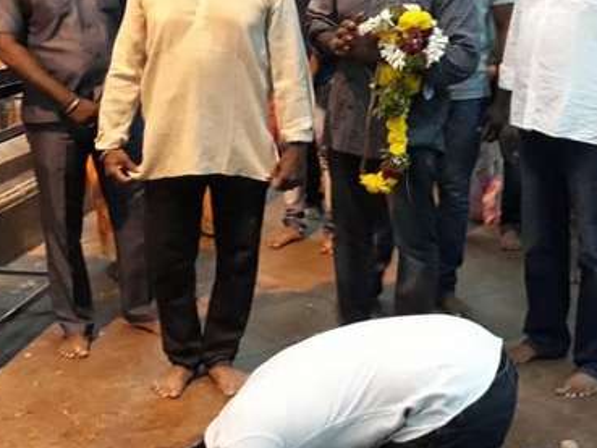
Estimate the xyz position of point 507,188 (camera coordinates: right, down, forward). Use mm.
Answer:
(1066, -181, 5380)

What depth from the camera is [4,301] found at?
4920 millimetres

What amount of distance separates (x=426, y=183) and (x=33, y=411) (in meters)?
1.48

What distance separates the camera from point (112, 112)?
3576 millimetres

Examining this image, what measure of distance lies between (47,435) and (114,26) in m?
1.50

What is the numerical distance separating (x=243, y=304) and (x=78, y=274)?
2.65ft

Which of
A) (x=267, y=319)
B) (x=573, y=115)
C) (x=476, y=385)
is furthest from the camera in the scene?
(x=267, y=319)

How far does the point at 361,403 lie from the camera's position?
2377mm

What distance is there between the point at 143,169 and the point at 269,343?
1.01 metres

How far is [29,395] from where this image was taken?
12.2ft

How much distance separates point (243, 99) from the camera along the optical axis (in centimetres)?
343

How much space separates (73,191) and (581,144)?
6.15ft

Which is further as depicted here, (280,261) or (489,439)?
(280,261)

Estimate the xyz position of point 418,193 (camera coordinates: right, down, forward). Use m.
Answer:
(0.40, -0.10, 3.54)

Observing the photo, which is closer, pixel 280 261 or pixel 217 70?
pixel 217 70

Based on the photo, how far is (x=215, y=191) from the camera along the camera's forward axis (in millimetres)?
3583

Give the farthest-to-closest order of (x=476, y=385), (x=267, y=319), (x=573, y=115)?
(x=267, y=319) > (x=573, y=115) > (x=476, y=385)

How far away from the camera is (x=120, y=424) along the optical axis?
3466 millimetres

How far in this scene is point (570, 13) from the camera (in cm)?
333

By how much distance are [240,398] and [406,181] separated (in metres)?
1.28

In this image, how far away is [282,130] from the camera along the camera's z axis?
355cm

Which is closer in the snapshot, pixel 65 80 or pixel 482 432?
pixel 482 432

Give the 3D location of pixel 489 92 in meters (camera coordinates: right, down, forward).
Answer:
(0.81, -0.55, 4.44)
